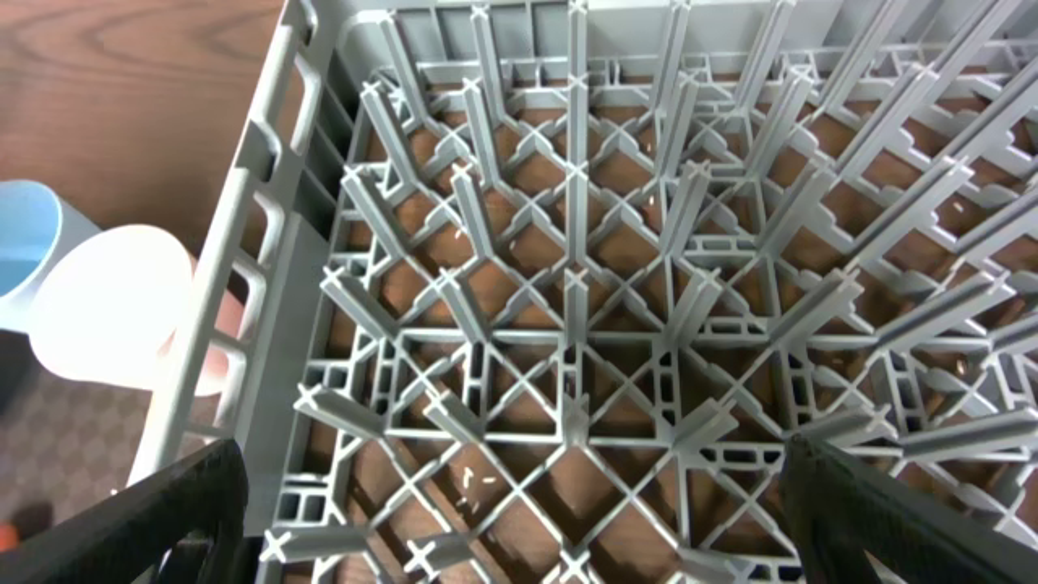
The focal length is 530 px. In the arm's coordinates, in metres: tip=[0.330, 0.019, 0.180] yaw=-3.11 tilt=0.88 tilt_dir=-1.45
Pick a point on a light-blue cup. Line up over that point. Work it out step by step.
Light-blue cup: pixel (38, 205)
Going straight down, the gripper lands at: (553, 520)
Gap right in the picture ≈ -0.269 m
Gap up in the picture ≈ 0.150 m
Picture right, in the arm's axes = (cos(yaw), sin(yaw)) = (cos(-3.11), sin(-3.11)) = (-1.000, -0.032)
Picture up, in the arm's axes = (-sin(yaw), cos(yaw)) = (0.032, -1.000)
Move = gap right · picture right + gap up · picture up = -0.269 · (-1.000, -0.032) + 0.150 · (0.032, -1.000) = (0.274, -0.141) m
Target = tip + move = (0.330, 0.019) + (0.274, -0.141) = (0.604, -0.122) m
Length of the move = √(0.274² + (-0.141)²) = 0.308 m
Lined up already (within 0.02 m)? 0.308 ≥ 0.02, so no
